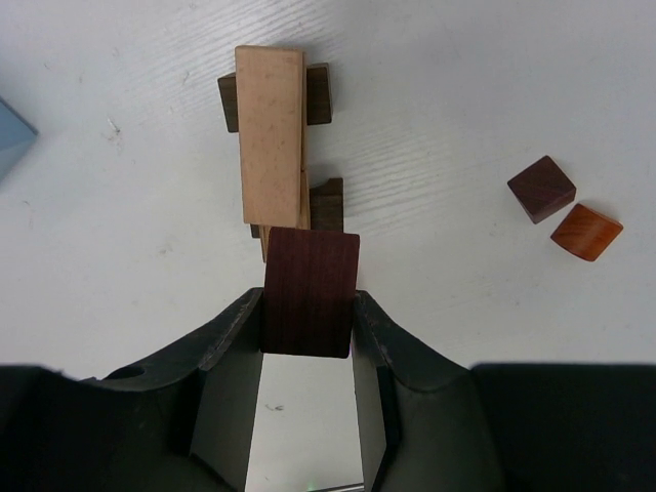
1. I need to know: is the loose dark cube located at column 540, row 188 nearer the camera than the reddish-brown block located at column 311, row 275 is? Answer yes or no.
No
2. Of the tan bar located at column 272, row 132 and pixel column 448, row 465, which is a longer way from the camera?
The tan bar located at column 272, row 132
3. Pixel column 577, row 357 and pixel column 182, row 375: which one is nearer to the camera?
Pixel column 182, row 375
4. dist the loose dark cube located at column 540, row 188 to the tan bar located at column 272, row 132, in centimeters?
17.5 centimeters
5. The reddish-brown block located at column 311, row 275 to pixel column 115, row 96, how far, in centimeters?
20.2 centimeters
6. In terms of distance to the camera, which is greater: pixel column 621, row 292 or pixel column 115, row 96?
Pixel column 621, row 292
